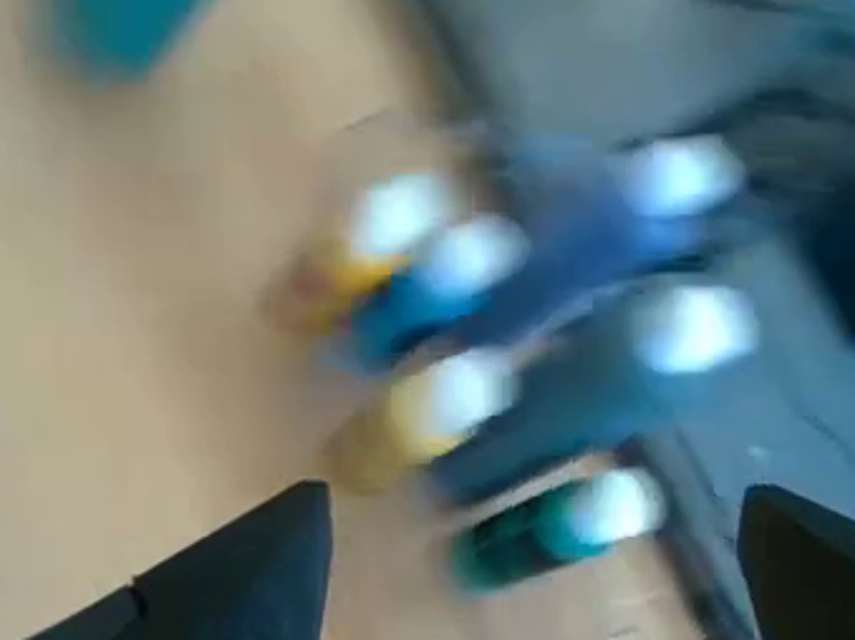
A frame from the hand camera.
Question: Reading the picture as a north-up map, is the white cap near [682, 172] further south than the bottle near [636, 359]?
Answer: no

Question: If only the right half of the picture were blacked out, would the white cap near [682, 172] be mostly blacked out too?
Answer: yes

